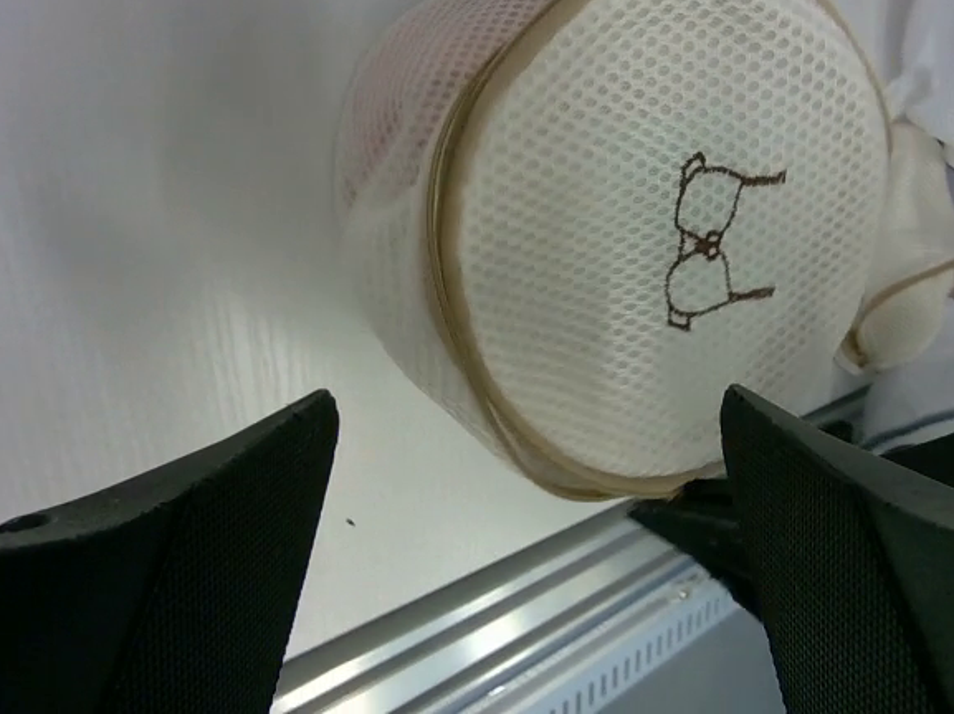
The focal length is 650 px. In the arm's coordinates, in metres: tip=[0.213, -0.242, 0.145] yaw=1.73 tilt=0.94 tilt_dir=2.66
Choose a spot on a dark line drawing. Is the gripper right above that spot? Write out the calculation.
Dark line drawing: at (698, 252)
Going straight down, the gripper lands at: (304, 320)
Gap right in the image ~ 0.061 m
Gap up in the image ~ 0.032 m
Image right, in the arm's axes = (cos(yaw), sin(yaw)) = (cos(1.73), sin(1.73)) = (-0.159, 0.987)
Image up, in the arm's axes = (-sin(yaw), cos(yaw)) = (-0.987, -0.159)
Move = gap right * image right + gap up * image up = 0.061 * (-0.159, 0.987) + 0.032 * (-0.987, -0.159) = (-0.041, 0.055) m
Goal = tip + move = (0.213, -0.242) + (-0.041, 0.055) = (0.172, -0.187) m
Length of the move = sqrt((-0.041)**2 + 0.055**2) = 0.069 m
Lined up (within 0.02 m)? 0.069 >= 0.02, so no
